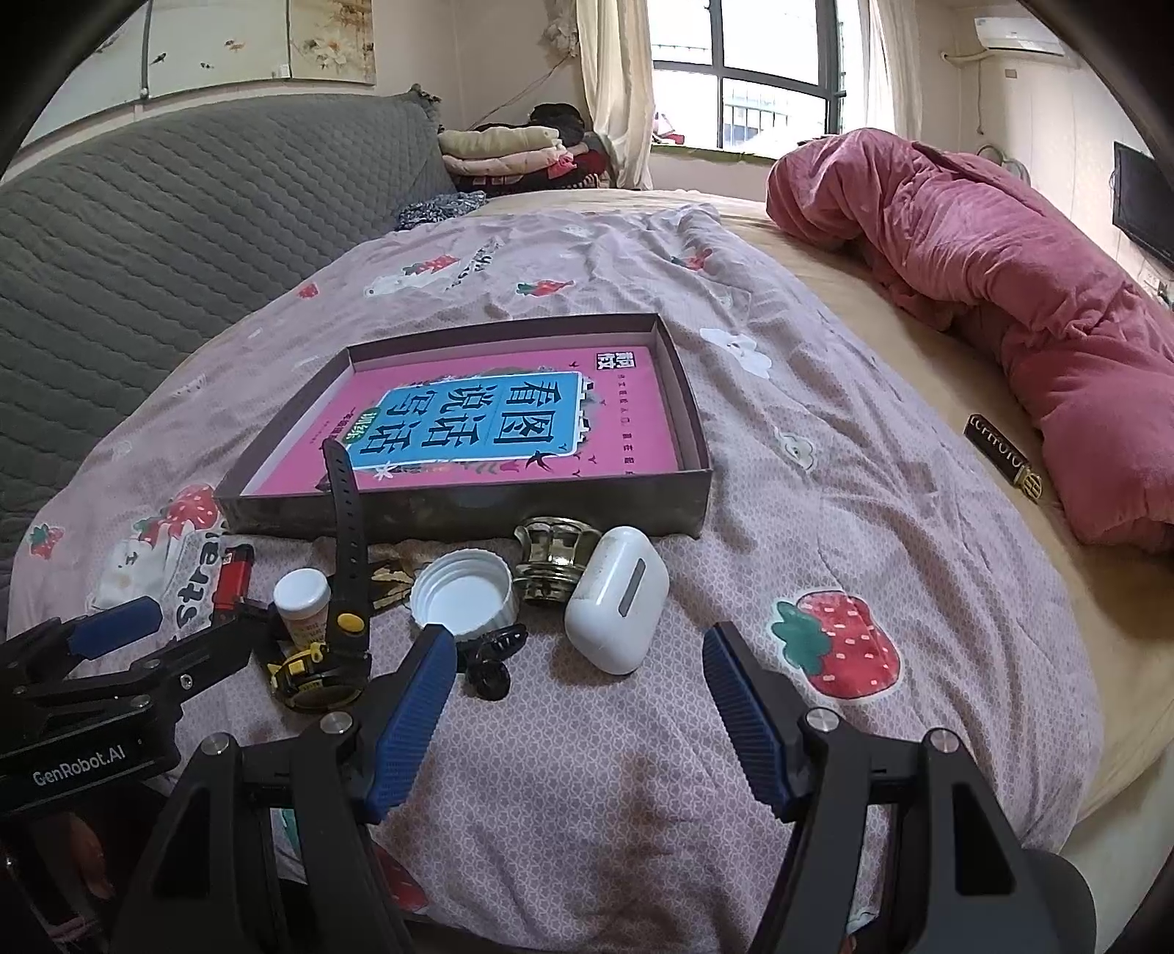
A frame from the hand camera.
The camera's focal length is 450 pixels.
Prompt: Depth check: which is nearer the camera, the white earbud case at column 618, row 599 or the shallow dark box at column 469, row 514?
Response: The white earbud case

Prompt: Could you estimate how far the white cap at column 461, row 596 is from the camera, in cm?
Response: 20cm

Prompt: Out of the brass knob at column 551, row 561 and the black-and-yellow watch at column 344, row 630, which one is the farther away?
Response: The brass knob

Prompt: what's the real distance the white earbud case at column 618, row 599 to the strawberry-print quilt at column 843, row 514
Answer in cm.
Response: 15cm

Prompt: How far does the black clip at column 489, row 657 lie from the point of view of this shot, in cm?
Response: 18cm

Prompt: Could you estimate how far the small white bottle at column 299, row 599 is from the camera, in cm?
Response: 16cm

